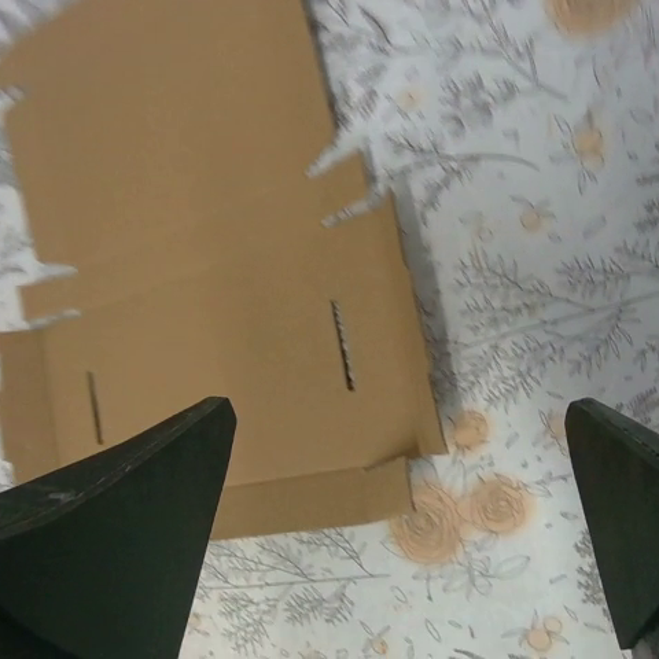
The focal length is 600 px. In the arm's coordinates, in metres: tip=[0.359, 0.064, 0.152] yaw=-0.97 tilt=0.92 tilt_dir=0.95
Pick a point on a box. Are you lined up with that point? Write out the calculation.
Box: at (245, 305)
Spot straight below the gripper: (528, 365)
Offset right in the picture ≈ -0.164 m
Offset up in the picture ≈ 0.031 m
Picture right, in the arm's axes = (cos(yaw), sin(yaw)) = (cos(-0.97), sin(-0.97)) = (0.565, -0.825)
Picture up, in the arm's axes = (-sin(yaw), cos(yaw)) = (0.825, 0.565)
Move = offset right × picture right + offset up × picture up = -0.164 × (0.565, -0.825) + 0.031 × (0.825, 0.565) = (-0.067, 0.153) m
Goal = tip + move = (0.359, 0.064) + (-0.067, 0.153) = (0.292, 0.217) m
Distance to move = √((-0.067)² + 0.153²) = 0.167 m
Lined up (within 0.02 m)? 0.167 ≥ 0.02, so no
